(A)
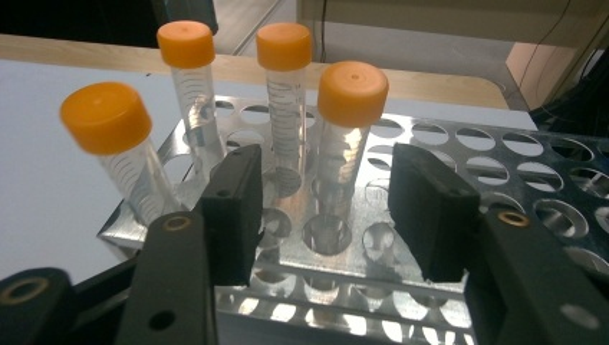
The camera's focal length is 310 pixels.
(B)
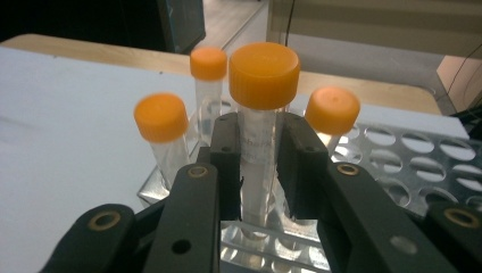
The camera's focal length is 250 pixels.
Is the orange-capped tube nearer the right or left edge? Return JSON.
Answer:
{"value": "left"}
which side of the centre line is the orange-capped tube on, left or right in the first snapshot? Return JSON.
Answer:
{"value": "left"}
